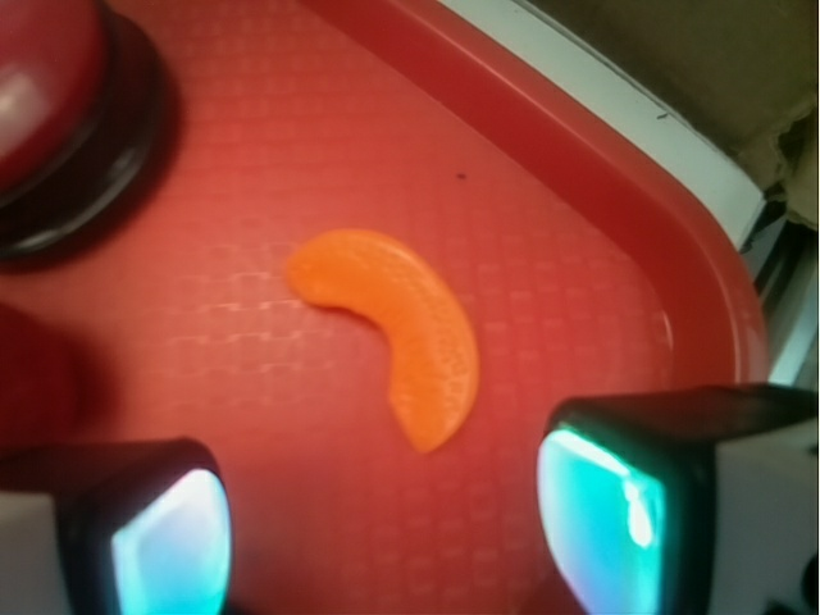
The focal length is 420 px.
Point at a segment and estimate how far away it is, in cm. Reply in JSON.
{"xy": [400, 328], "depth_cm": 10.2}
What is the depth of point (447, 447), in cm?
10.8
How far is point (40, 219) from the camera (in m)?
0.10
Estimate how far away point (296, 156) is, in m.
0.12
